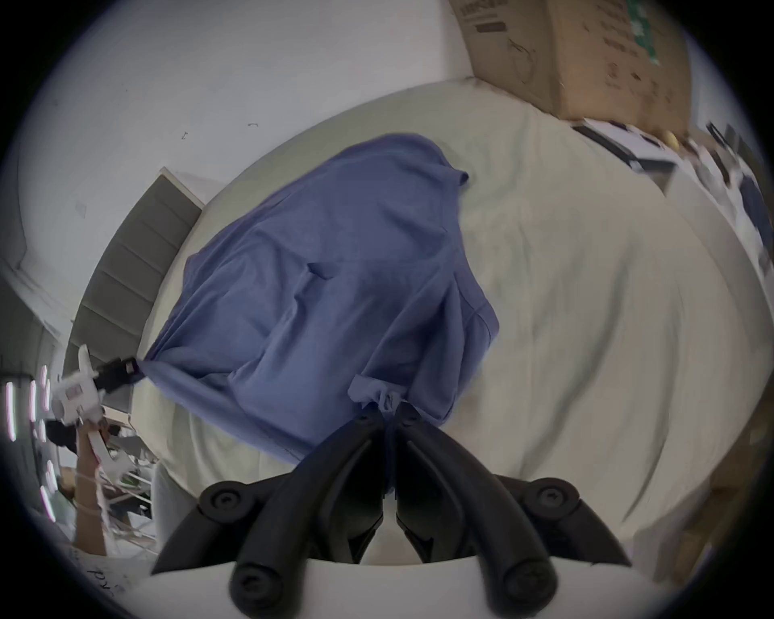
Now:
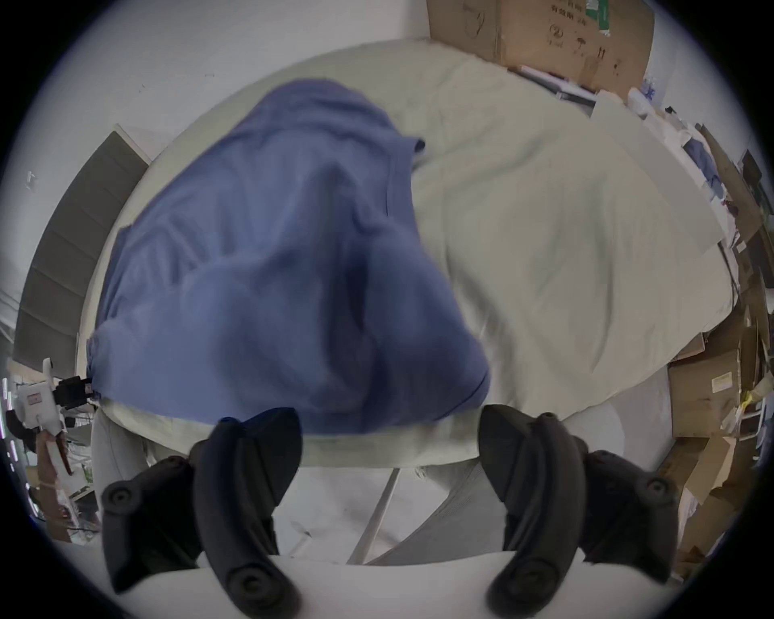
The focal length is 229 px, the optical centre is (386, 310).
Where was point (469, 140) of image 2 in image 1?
[554, 283]
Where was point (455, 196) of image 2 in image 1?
[533, 388]
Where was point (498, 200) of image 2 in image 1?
[575, 390]
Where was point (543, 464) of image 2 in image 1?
on the gripper
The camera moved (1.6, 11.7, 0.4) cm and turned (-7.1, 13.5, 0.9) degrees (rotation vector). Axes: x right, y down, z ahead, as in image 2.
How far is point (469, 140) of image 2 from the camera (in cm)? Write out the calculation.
Match in image 1: (554, 283)
Lens distortion: too large to triangulate
Estimated depth ~ 16.9 cm
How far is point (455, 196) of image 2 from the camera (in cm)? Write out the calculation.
Match in image 1: (533, 388)
Lens distortion: too large to triangulate
Estimated depth ~ 15.0 cm
